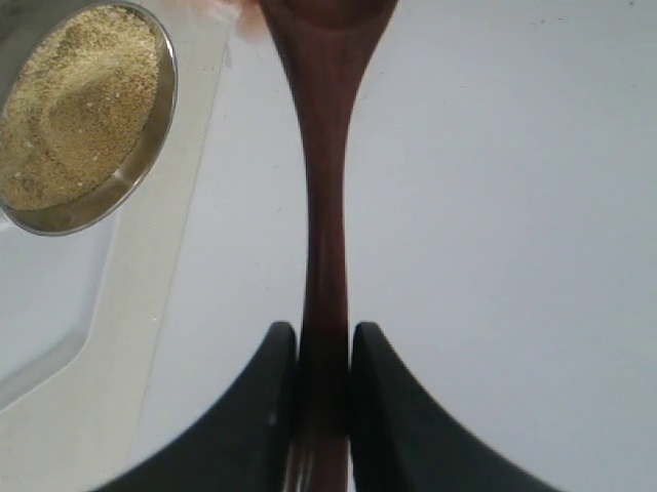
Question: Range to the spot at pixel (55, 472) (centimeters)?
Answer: 58.9 centimetres

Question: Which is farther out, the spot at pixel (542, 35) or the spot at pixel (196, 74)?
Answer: The spot at pixel (196, 74)

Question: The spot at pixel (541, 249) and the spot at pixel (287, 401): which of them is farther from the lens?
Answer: The spot at pixel (541, 249)

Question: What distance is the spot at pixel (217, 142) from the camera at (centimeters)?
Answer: 55.2 centimetres

